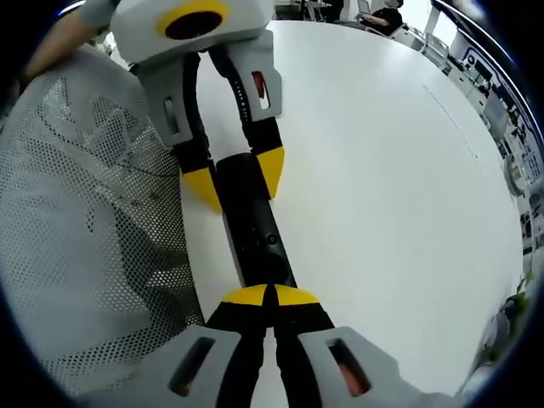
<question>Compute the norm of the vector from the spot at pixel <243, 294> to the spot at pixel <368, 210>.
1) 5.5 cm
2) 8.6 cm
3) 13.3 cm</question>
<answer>3)</answer>
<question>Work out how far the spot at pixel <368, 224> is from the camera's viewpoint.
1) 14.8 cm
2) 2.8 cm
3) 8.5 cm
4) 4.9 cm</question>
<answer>1)</answer>
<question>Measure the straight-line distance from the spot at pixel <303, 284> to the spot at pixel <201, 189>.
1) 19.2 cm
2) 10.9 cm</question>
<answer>2)</answer>
